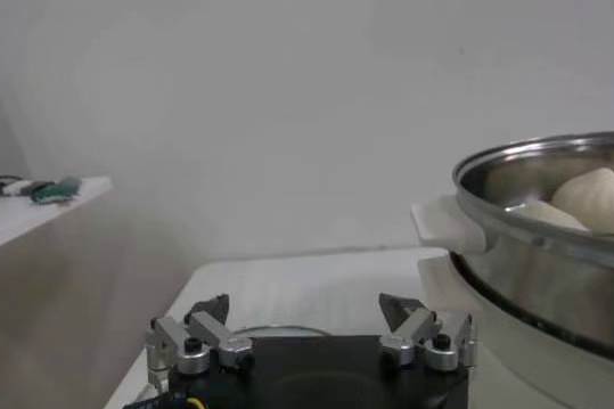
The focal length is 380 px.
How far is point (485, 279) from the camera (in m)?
0.28
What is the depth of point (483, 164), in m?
0.38
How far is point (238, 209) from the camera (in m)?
0.70
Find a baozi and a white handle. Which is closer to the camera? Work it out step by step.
Baozi: at (599, 197), depth ≈ 34.0 cm
White handle: at (448, 230), depth ≈ 28.6 cm
Compare the depths: 28.6 < 34.0
Closer: white handle
